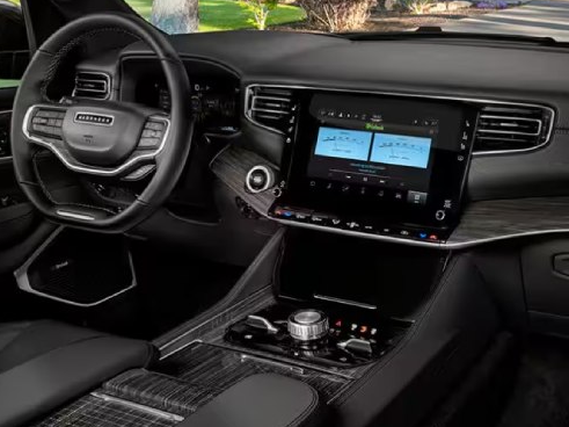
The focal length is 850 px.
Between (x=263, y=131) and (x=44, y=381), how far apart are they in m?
1.03

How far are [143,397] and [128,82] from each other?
3.94 ft

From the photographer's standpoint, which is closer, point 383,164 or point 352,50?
point 383,164

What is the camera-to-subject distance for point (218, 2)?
3531 mm

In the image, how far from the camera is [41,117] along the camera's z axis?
218 centimetres

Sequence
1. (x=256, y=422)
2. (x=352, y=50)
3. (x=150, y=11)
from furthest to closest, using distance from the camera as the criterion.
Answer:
1. (x=150, y=11)
2. (x=352, y=50)
3. (x=256, y=422)

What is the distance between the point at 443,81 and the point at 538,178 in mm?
313

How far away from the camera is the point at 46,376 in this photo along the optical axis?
4.79ft

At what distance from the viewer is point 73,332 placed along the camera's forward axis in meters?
2.01

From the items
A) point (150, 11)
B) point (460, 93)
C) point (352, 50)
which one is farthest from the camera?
point (150, 11)

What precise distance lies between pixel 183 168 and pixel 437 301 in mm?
667

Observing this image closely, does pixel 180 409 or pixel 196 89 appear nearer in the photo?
pixel 180 409

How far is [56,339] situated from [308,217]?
67 centimetres

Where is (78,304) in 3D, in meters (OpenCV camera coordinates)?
(-0.62, 0.28, 2.57)

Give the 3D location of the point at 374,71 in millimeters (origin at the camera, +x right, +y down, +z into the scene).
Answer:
(224, -352, 2112)

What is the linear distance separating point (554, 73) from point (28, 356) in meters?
1.41

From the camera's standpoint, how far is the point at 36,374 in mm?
1463

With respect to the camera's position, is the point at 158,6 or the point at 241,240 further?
the point at 158,6

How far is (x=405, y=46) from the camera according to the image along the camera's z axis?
7.73 feet

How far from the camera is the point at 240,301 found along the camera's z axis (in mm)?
2069

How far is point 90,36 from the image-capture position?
8.00 ft

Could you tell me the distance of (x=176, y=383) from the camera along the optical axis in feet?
4.95

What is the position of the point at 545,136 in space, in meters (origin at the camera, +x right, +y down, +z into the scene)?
(0.58, -0.17, 1.90)
